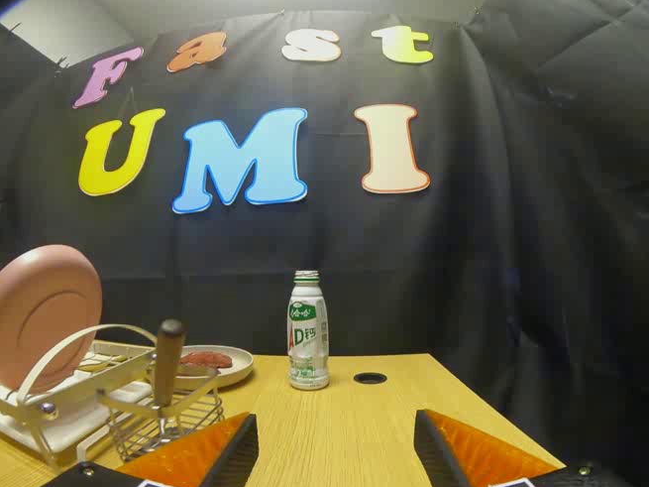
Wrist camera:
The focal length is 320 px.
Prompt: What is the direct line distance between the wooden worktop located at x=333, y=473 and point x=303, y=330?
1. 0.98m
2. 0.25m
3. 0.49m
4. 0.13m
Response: 2. 0.25m

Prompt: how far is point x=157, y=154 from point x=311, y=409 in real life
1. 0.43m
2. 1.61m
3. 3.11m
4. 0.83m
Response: 4. 0.83m

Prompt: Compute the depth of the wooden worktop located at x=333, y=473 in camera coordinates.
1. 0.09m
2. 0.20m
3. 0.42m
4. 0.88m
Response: 2. 0.20m

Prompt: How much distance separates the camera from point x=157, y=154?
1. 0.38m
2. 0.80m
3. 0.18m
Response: 2. 0.80m

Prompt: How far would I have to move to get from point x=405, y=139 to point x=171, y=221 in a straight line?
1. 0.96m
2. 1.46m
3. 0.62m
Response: 3. 0.62m

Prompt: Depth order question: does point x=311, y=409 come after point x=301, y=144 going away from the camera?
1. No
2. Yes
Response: 1. No

